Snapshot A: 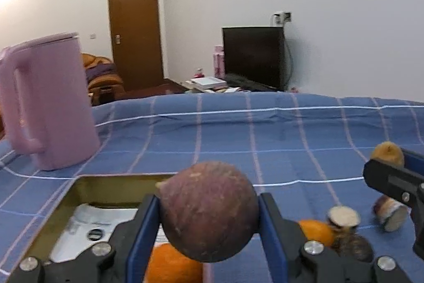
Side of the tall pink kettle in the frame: left.
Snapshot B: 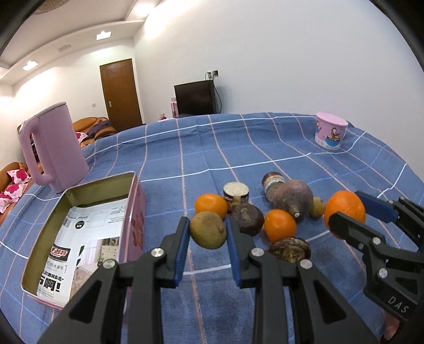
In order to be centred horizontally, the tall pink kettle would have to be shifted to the right.
